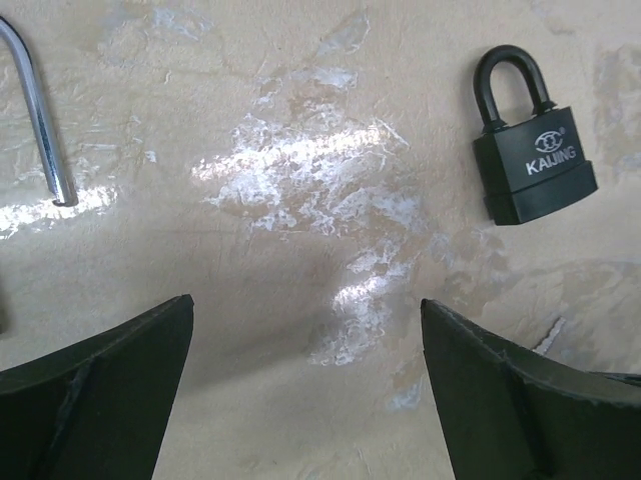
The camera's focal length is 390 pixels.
If the bare steel hook at 40,120 were slid straight toward the black padlock at 534,160, would it move right or left across the image? Answer: right
If you kept only the pixel columns with index above width / 2, would the bare steel hook at 40,120 still be visible? Answer: no
Would swinging the camera left bring the black padlock at 534,160 closer to the middle of the image? Answer: no
